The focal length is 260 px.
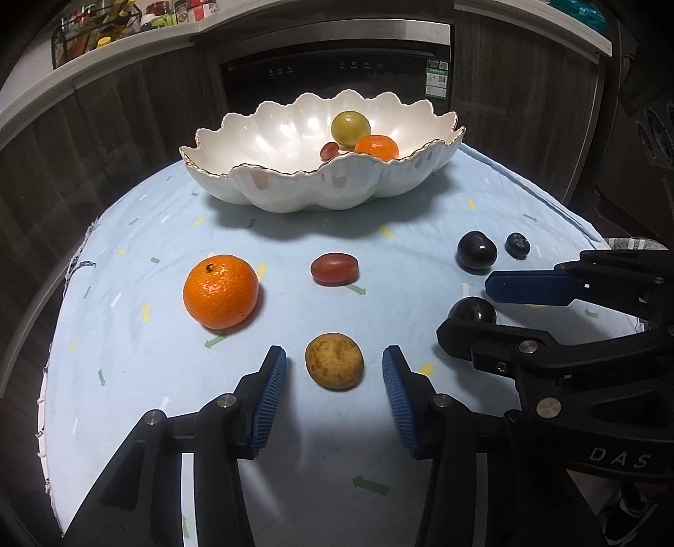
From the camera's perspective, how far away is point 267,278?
0.551 ft

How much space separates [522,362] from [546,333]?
16mm

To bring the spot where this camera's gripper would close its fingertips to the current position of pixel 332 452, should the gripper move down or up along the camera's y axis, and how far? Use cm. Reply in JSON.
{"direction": "down", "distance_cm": 3.9}

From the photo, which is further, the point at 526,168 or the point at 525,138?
the point at 526,168

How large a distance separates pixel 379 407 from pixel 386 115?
34.2cm

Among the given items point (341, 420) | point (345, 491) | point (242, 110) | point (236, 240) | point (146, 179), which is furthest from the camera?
point (242, 110)

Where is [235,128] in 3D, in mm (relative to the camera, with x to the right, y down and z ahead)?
(-127, -203, 272)

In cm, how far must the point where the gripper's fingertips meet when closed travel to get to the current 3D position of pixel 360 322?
2.4

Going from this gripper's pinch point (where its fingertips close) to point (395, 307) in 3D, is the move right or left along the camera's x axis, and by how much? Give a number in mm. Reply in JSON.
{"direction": "right", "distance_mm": 36}

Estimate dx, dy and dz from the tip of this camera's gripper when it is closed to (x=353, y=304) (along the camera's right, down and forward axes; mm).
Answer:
(12, -24, 19)

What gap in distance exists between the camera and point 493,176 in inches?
9.44

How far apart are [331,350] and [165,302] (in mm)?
133

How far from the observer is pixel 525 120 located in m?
0.327

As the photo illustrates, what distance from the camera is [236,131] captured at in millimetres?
272

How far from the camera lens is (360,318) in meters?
0.143

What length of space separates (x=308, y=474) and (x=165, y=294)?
15.7 cm

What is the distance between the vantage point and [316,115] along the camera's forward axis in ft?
1.030

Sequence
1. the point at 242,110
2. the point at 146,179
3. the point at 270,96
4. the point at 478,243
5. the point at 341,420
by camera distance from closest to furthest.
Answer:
the point at 341,420
the point at 478,243
the point at 146,179
the point at 270,96
the point at 242,110

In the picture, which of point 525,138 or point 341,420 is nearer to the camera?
point 341,420

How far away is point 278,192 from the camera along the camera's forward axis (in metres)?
0.155

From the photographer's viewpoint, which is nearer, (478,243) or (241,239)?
(478,243)

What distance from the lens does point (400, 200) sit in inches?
8.48

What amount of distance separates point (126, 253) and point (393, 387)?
27.3 cm

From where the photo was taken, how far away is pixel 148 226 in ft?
0.758

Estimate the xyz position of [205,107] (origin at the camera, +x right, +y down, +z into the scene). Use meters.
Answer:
(-0.366, -0.511, 0.540)

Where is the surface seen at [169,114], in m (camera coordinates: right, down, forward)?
(-0.420, -0.439, 0.450)

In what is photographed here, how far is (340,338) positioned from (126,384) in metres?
0.142
